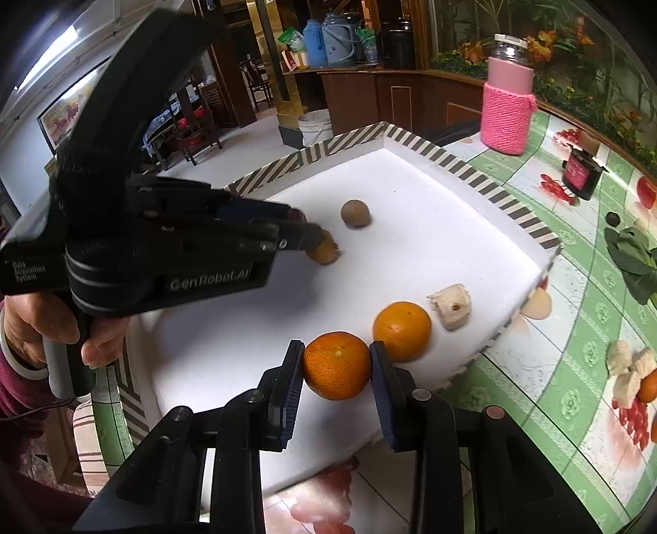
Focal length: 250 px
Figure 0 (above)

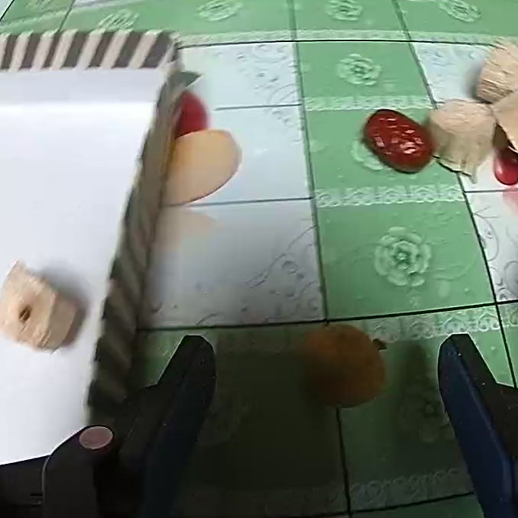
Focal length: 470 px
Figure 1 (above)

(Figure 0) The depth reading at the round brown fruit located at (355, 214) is 7.5 in.
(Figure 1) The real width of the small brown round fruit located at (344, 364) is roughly 0.9 in.
